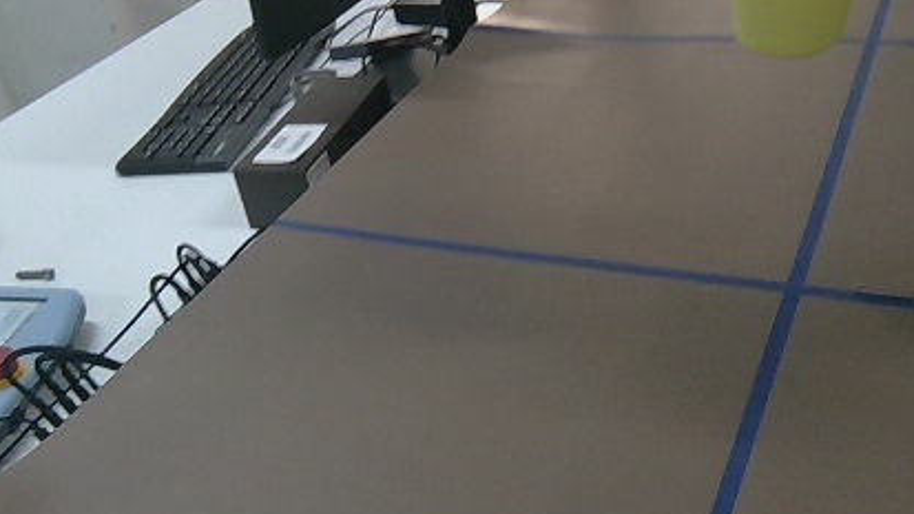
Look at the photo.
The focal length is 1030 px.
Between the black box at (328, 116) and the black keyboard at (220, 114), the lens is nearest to the black box.
